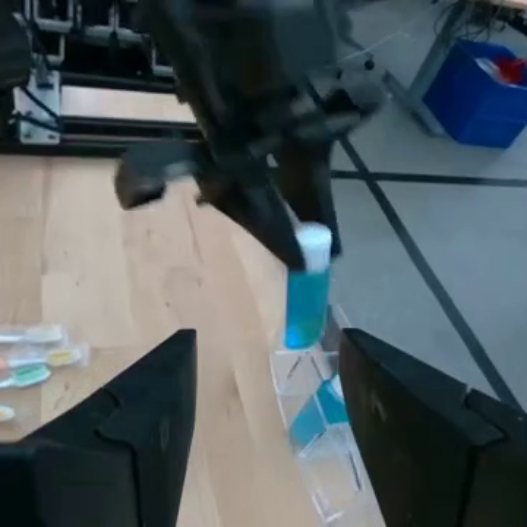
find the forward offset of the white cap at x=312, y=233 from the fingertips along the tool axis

~7.2 in

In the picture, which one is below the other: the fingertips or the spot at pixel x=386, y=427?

the spot at pixel x=386, y=427

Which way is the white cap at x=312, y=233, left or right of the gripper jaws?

right

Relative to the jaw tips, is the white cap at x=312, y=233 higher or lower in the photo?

higher

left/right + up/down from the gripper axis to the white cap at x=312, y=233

1.8 in to the right, 1.1 in down

